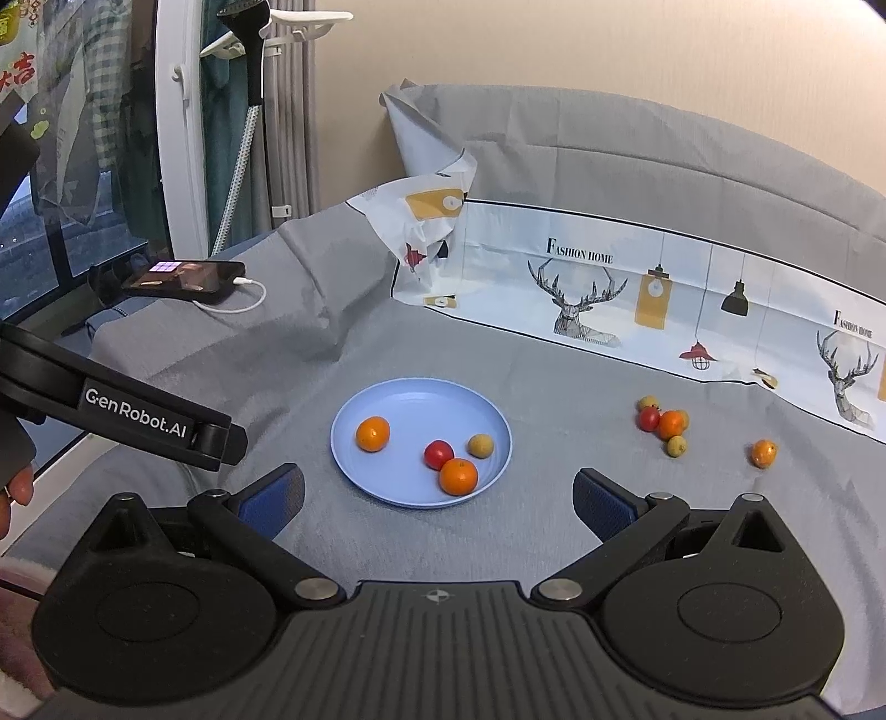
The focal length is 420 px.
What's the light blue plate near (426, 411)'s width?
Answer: 19.4 cm
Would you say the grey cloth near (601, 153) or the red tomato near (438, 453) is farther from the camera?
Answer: the grey cloth
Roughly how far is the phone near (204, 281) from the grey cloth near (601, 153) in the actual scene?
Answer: 66.5 cm
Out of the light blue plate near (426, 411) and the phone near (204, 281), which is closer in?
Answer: the phone
